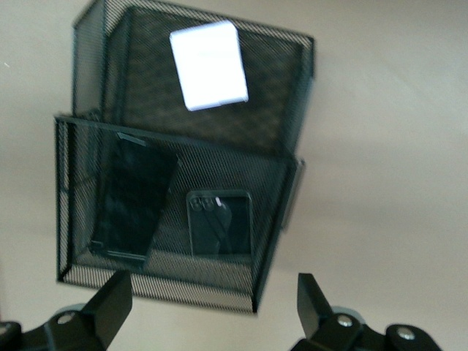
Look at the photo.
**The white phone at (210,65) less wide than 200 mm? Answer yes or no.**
Yes.

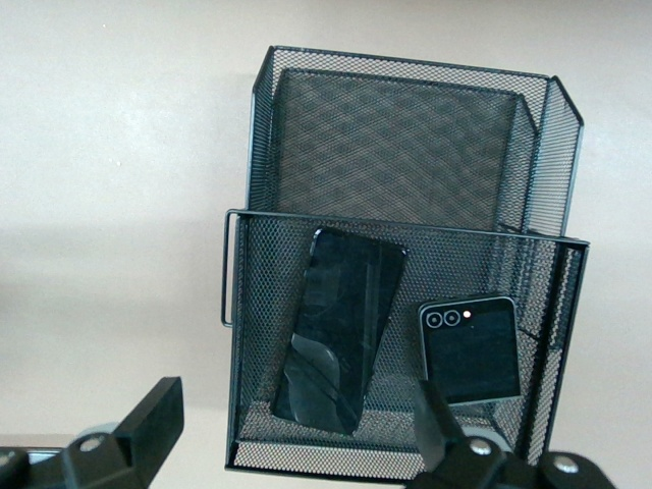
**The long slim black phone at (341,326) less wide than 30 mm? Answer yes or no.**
No.

